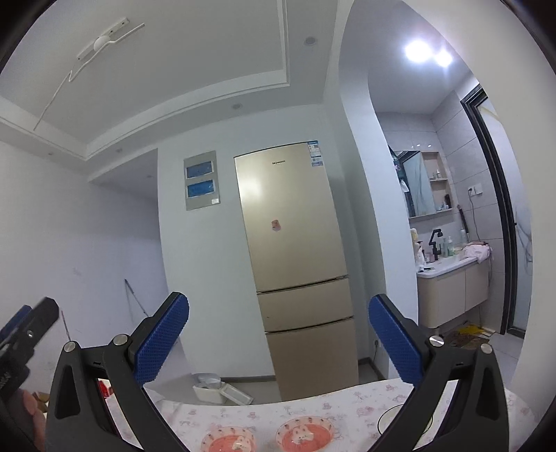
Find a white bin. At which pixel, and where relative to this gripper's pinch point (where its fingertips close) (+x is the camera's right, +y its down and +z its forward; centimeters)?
(215, 386), offset (-47.5, 115.9, 116.8)

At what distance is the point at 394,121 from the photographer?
1.660 m

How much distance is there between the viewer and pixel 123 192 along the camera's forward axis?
2.660 m

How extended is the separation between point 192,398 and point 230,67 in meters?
2.770

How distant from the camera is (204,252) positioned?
1705 mm

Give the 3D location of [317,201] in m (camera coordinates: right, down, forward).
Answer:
(0.225, -0.170, 1.158)

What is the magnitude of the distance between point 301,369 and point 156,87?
2.346m

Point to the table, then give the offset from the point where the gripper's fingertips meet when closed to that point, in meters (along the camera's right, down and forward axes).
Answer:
(278,410), offset (0.003, 0.449, 0.304)

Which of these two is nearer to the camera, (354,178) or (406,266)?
(406,266)

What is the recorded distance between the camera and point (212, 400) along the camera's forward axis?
4.131 feet

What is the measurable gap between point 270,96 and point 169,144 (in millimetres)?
1090

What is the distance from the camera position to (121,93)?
3.771ft

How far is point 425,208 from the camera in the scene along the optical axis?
1550mm

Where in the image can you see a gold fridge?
(295,261)

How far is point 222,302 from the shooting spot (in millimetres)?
1665

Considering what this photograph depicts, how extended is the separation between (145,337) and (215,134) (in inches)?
79.76

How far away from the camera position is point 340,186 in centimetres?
167.2

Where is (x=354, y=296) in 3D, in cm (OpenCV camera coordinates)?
(62.6, 51.9, 159.7)

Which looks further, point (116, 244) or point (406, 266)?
point (116, 244)

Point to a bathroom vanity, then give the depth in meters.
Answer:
(452, 289), 1.091 meters
